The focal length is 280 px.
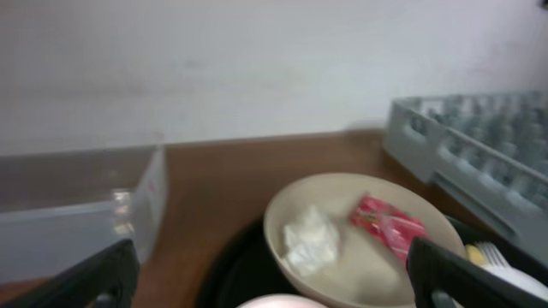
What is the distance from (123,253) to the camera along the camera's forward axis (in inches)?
3.41

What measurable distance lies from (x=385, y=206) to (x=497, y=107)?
0.44 metres

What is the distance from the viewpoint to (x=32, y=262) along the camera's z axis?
0.28 meters

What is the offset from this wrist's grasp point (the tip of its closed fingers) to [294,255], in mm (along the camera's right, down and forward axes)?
(22, 67, 183)

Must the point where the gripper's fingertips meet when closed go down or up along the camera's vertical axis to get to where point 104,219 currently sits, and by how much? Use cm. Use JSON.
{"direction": "down", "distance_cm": 2.9}

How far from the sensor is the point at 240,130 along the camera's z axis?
62.8 cm

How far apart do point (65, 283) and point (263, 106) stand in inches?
22.21

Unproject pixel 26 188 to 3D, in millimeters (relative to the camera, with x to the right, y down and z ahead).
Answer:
(-385, 53, 427)

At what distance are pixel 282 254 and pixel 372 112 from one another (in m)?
0.48

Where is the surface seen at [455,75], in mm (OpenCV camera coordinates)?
(430, -188, 655)

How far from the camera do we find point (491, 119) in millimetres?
583

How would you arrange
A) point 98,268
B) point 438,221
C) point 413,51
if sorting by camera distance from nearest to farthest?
point 98,268 < point 438,221 < point 413,51

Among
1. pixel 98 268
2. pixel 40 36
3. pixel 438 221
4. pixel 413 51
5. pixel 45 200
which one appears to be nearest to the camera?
pixel 98 268

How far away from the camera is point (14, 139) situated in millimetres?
552

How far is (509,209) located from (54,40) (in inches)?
29.24

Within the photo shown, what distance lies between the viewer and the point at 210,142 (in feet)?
2.06

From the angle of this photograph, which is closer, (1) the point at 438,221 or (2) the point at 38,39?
(1) the point at 438,221

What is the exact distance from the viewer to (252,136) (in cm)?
63.9

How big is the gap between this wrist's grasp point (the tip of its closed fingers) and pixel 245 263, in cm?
24.2

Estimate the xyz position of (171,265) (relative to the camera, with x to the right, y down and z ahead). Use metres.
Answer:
(-0.119, 0.129, 0.322)

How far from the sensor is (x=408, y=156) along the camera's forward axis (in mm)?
508

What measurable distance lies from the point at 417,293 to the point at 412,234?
0.25 metres

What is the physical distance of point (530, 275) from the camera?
293 millimetres

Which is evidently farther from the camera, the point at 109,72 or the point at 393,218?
the point at 109,72

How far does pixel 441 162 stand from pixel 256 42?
15.63 inches

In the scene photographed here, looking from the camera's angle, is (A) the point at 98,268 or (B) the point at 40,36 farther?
(B) the point at 40,36

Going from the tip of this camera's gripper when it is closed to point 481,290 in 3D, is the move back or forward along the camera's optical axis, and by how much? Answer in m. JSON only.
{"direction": "back", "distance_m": 0.033}
